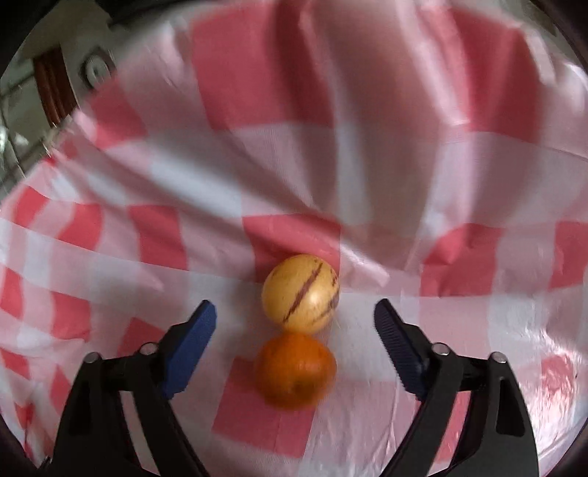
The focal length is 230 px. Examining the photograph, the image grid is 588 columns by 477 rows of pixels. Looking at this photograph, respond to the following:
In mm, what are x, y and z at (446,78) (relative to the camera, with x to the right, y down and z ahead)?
(47, -51, 44)

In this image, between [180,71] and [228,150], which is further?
[228,150]

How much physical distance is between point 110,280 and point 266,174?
0.563ft

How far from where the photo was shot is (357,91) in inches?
2.42

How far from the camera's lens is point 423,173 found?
0.075m

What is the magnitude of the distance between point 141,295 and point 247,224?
12.4 cm

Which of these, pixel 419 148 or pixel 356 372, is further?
pixel 356 372

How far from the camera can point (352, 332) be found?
12.6 centimetres

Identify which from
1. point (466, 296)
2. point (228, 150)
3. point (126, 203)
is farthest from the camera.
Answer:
point (126, 203)

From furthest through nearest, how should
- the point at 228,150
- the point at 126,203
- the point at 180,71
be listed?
the point at 126,203
the point at 228,150
the point at 180,71

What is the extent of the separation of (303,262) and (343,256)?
26mm

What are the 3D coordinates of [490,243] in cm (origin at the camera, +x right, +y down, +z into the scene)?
(12.0, 0.0, 10.1)

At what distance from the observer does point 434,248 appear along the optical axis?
10.4cm

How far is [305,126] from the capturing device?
78mm

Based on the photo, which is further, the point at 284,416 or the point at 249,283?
the point at 249,283

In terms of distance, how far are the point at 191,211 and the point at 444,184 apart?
139 mm

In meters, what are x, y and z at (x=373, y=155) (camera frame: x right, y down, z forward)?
(0.030, -0.034, 0.079)

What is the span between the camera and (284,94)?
69 millimetres

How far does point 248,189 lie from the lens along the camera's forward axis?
0.370 feet

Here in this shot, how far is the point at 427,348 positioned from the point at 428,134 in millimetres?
77

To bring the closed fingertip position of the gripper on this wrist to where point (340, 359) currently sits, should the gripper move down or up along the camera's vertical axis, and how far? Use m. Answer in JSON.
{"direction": "down", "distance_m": 0.030}

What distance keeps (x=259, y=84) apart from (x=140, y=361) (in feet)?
0.357

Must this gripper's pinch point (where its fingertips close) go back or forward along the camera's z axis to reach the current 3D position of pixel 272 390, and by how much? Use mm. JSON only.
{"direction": "back", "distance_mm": 44}

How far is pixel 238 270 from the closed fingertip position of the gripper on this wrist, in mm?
50

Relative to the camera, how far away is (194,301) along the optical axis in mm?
157

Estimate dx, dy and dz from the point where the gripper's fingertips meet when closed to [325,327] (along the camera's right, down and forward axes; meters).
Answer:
(0.017, 0.015, 0.002)

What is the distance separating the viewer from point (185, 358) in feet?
0.238
